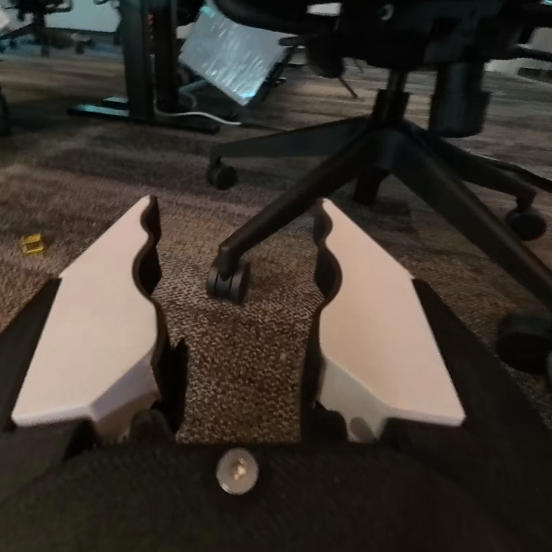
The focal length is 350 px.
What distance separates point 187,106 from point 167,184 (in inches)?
31.34

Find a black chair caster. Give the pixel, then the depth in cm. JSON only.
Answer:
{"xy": [228, 280], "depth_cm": 45.0}

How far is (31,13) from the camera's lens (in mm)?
2532

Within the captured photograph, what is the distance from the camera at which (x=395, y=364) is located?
7.5cm

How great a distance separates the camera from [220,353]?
16.31 inches

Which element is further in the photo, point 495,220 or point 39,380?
point 495,220

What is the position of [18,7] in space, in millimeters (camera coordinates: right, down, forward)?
(-2150, -2236, 2425)

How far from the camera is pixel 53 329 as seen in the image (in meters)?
0.074

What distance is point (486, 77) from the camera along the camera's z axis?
3.562 m

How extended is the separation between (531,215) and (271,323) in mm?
574

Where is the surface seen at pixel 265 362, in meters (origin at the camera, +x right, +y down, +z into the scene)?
(-0.016, 0.096, 0.414)

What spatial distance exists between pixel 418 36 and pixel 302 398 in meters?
0.436

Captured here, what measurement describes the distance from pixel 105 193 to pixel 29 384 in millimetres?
733

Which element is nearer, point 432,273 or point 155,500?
point 155,500

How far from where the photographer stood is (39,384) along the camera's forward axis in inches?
2.52

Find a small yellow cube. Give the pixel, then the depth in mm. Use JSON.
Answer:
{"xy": [33, 244], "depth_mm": 508}

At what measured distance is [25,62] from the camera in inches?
81.61

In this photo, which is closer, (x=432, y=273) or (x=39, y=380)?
(x=39, y=380)

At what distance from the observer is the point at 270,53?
113.5 cm
